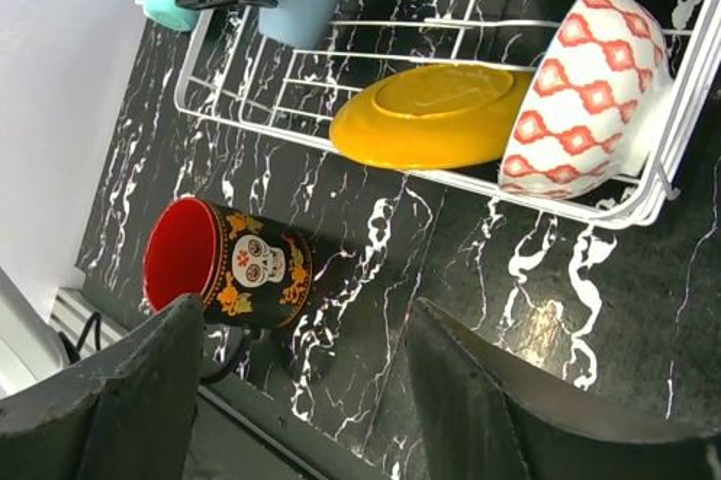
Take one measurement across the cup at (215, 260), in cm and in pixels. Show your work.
Real span: about 13.7 cm
Opposite edges: (171, 206), (270, 328)
Span in pixels = sqrt((270 - 171)^2 + (328 - 206)^2) = 157 px
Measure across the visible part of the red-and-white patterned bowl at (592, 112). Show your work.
Real span: about 9.5 cm
Opposite edges: (554, 198), (642, 9)
Span in pixels = sqrt((642 - 554)^2 + (198 - 9)^2) = 208 px
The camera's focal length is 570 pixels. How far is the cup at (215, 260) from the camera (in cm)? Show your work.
Distance from the camera = focal length * real span / span in pixels = 570 * 13.7 / 157 = 49.7 cm
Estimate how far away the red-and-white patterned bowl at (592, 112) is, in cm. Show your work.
Distance from the camera = focal length * real span / span in pixels = 570 * 9.5 / 208 = 26.0 cm
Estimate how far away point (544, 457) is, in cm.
6.2
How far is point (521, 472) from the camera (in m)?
0.07
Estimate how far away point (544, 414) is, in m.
0.07
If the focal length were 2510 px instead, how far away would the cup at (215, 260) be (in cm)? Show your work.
Distance from the camera = focal length * real span / span in pixels = 2510 * 13.7 / 157 = 219.0 cm
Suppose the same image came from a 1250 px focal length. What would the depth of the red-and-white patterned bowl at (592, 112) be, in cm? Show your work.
Distance from the camera = focal length * real span / span in pixels = 1250 * 9.5 / 208 = 57.1 cm
